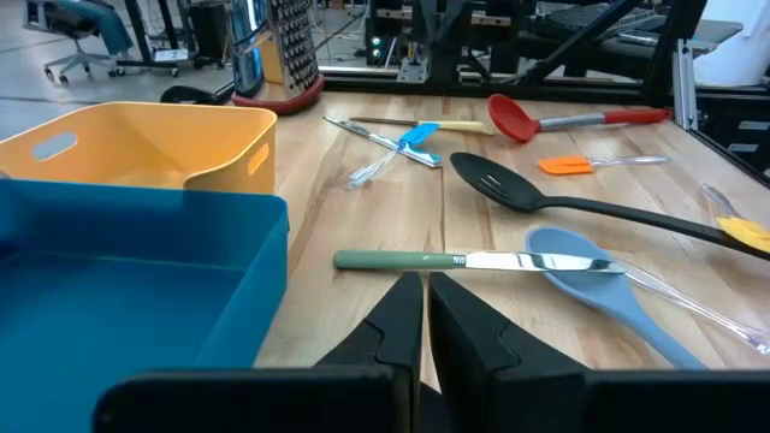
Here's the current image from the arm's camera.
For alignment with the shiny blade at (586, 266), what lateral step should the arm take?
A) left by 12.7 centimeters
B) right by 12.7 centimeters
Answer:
B) right by 12.7 centimeters
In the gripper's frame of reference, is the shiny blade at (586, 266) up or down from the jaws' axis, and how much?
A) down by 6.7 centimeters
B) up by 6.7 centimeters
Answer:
A) down by 6.7 centimeters
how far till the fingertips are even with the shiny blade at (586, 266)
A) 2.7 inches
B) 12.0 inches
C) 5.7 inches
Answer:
C) 5.7 inches
